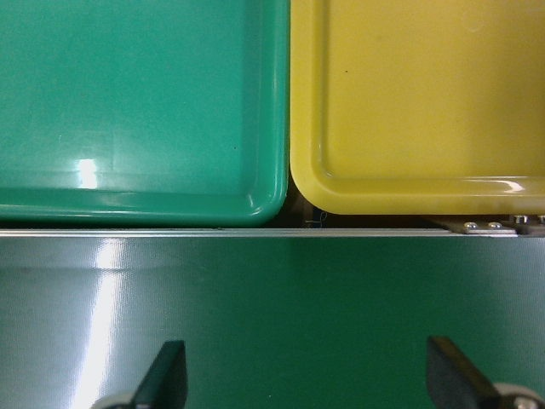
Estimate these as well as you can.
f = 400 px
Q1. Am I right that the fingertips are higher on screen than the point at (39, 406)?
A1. Yes.

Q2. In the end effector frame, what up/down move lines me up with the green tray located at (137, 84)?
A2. Estimate: 0.129 m up.

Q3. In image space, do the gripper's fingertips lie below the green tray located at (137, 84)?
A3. Yes.

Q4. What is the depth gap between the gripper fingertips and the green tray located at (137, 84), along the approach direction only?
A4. Approx. 0.138 m.

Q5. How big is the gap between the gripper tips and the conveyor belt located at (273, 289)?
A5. Close to 0.071 m.

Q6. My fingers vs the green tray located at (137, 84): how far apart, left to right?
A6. Approximately 0.110 m to the left.

